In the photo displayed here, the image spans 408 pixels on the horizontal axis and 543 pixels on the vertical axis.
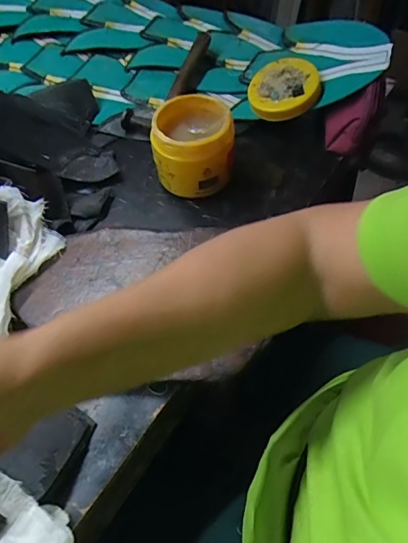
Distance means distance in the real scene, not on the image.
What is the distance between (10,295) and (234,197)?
10.71 inches

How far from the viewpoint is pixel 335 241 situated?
295mm

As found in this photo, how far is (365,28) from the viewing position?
1.780 ft

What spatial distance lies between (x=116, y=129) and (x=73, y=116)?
58 mm

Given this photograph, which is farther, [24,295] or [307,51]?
[307,51]

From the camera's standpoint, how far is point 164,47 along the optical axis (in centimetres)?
66.4

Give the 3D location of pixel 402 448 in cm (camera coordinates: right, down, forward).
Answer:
(10.5, 9.4, 22.5)

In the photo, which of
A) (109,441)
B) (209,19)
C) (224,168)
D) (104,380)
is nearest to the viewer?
(104,380)

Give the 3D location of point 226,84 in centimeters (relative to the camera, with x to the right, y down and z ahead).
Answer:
(3.2, -27.2, 61.5)

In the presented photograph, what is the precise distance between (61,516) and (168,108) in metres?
0.41

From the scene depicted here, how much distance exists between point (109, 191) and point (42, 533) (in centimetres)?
36.2

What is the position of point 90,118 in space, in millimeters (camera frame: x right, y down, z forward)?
(-159, -215, 596)

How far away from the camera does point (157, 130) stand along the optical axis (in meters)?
0.47

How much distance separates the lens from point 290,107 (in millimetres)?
532

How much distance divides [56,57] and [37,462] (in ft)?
2.02

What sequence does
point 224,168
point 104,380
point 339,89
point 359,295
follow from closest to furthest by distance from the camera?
point 104,380
point 359,295
point 224,168
point 339,89

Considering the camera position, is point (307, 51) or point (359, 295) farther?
point (307, 51)

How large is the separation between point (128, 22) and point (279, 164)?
0.41m

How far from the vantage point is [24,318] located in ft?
1.38

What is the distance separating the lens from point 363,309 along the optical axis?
1.005 feet

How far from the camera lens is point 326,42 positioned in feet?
1.90

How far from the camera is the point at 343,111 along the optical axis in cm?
51.7

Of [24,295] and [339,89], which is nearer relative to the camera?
[24,295]
